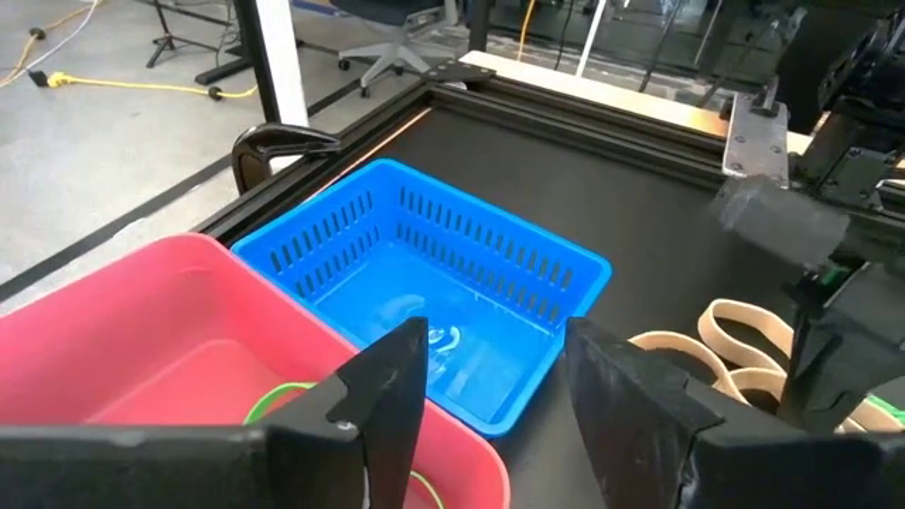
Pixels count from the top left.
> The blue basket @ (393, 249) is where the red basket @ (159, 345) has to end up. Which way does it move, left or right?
right
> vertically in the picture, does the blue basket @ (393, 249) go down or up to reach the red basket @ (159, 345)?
down
